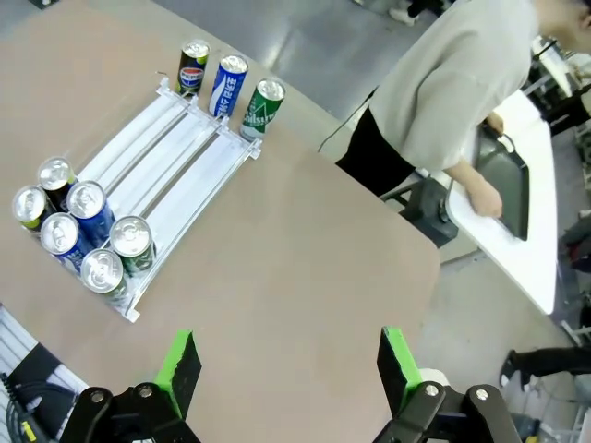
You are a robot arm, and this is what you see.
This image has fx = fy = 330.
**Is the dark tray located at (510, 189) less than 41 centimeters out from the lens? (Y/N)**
N

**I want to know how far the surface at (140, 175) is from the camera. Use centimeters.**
~52.6 centimeters

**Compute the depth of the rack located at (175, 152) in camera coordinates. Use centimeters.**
~56.3 centimeters

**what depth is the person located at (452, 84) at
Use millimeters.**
~543 millimeters

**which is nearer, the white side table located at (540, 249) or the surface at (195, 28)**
The white side table located at (540, 249)

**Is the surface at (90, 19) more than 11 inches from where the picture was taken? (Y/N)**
Y

